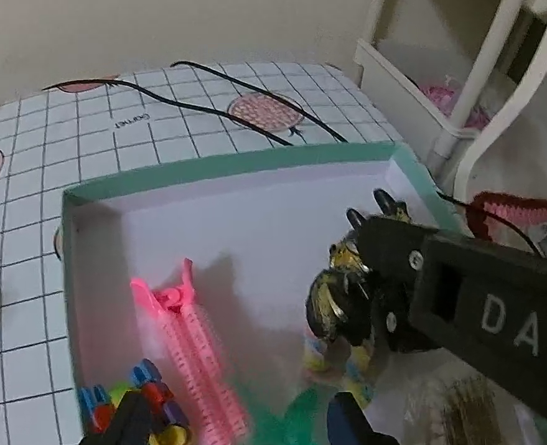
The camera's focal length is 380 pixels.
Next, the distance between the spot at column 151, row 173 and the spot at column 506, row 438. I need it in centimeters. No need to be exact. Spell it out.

Twenty-five centimetres

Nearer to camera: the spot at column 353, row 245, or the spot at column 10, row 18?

The spot at column 353, row 245

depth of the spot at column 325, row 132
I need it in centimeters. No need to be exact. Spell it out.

Thirty-three centimetres

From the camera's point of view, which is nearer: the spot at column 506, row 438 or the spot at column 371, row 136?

The spot at column 506, row 438

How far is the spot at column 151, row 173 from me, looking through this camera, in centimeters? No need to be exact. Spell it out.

Twenty-two centimetres

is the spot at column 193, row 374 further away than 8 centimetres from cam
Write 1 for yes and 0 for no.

1

